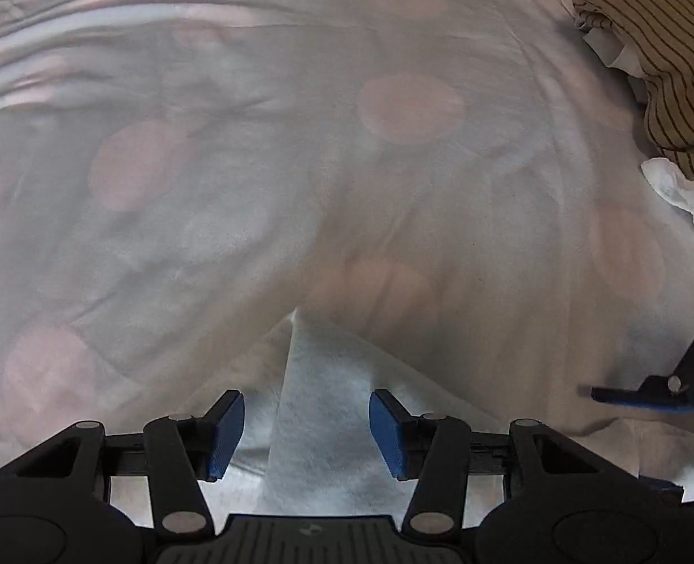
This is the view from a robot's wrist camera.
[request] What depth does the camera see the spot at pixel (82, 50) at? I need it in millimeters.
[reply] 273
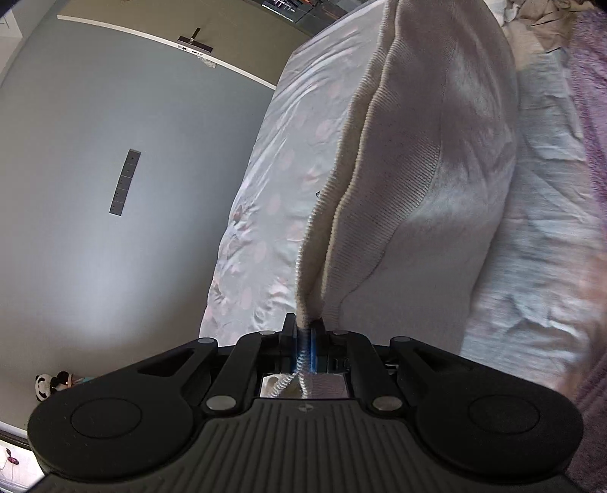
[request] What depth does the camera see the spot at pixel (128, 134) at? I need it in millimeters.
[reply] 1467
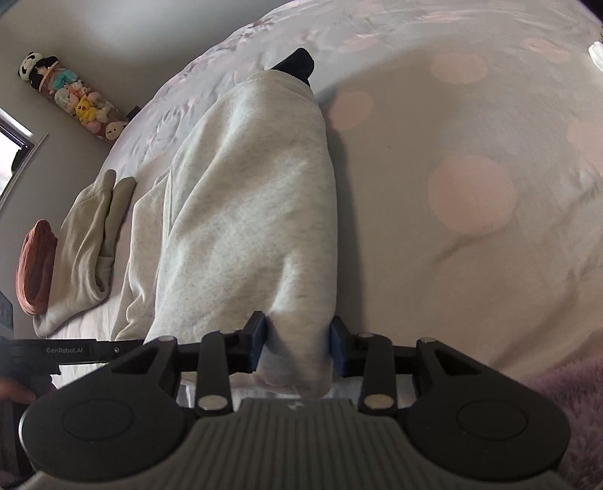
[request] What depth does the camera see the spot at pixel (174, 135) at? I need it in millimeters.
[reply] 536
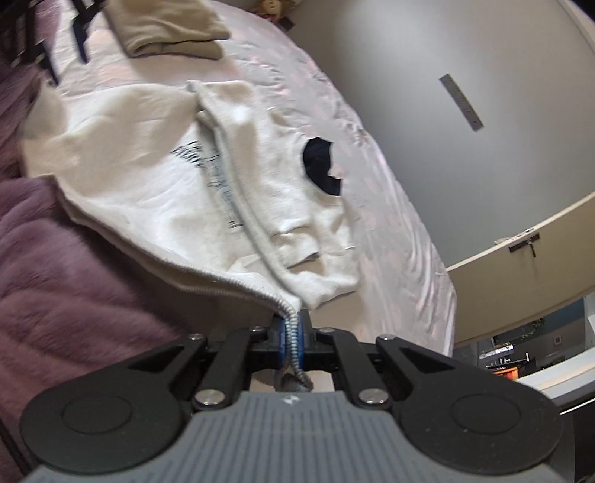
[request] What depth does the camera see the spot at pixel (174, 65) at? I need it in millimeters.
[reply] 468
